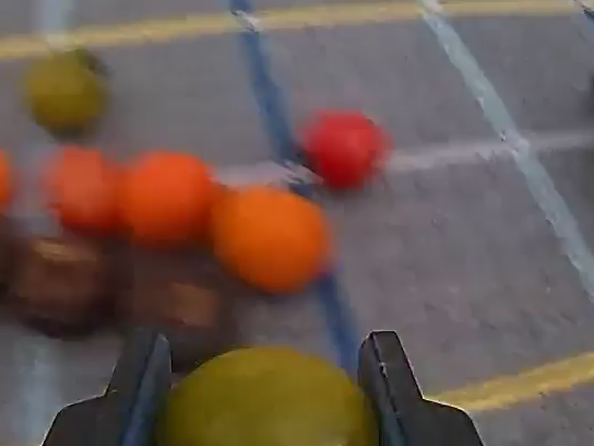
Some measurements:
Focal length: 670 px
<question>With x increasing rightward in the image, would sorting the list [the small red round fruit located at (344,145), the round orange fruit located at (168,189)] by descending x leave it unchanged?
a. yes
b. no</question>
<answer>a.</answer>
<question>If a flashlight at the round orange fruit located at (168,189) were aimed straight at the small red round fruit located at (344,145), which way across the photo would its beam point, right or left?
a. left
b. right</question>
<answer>b.</answer>
